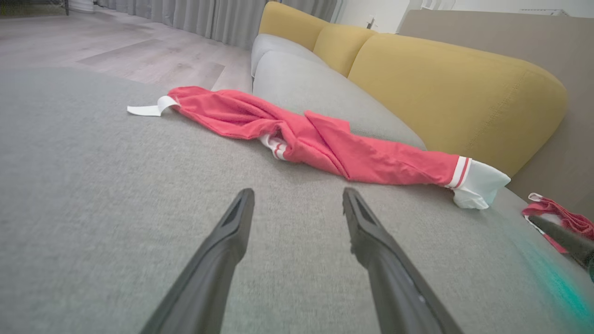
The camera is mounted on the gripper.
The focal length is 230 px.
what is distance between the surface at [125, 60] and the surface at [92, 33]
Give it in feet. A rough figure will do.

Just about 2 feet.

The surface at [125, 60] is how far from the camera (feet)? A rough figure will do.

Its depth is about 5 feet.

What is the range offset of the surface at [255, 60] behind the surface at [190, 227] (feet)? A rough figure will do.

5 feet, approximately.

